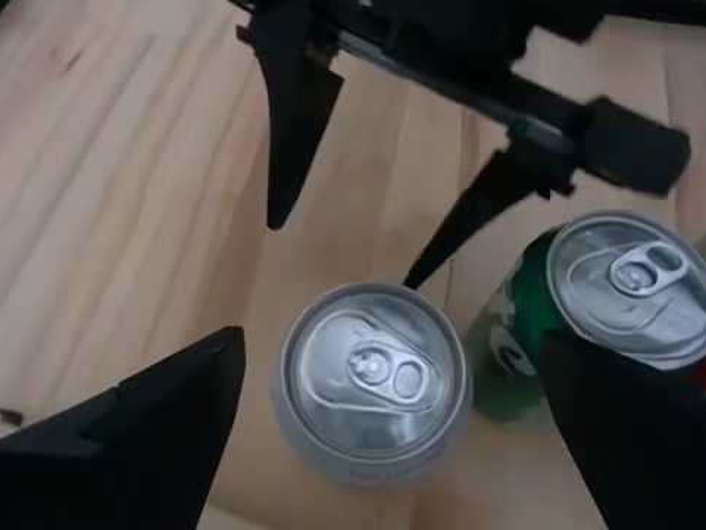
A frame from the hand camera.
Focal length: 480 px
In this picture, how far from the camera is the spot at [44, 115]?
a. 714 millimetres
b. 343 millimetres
b. 343 millimetres
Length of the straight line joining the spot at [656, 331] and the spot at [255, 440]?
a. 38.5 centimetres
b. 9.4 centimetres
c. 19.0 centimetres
c. 19.0 centimetres
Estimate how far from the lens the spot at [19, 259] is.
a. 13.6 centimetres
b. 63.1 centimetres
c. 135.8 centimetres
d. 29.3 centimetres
d. 29.3 centimetres
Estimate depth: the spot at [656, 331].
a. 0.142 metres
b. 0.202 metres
a. 0.142 metres
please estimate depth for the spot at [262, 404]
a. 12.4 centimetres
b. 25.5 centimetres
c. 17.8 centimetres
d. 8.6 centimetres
b. 25.5 centimetres
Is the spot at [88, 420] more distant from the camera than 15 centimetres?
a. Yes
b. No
b. No
